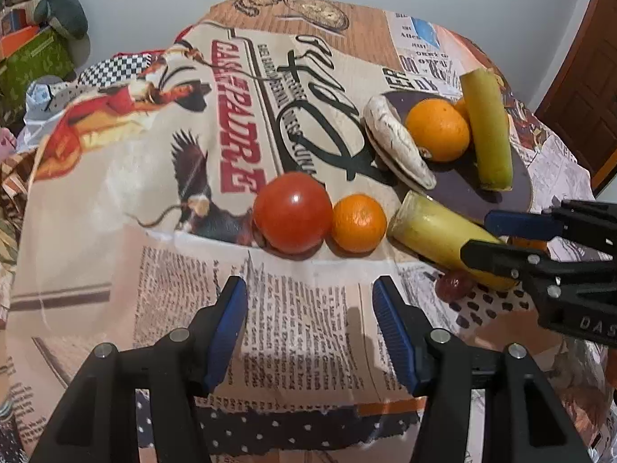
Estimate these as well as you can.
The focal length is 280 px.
Question: How broad is the small mandarin? A rough figure will do.
Answer: About 36 mm across.

Question: Distance of the red tomato located at (292, 212) relative to the small mandarin located at (359, 223)? A rough figure will do.
Answer: Looks like 42 mm.

Question: How far away does the small mandarin sit from the point where this was shot? A rough figure will do.
Answer: 163 mm from the camera.

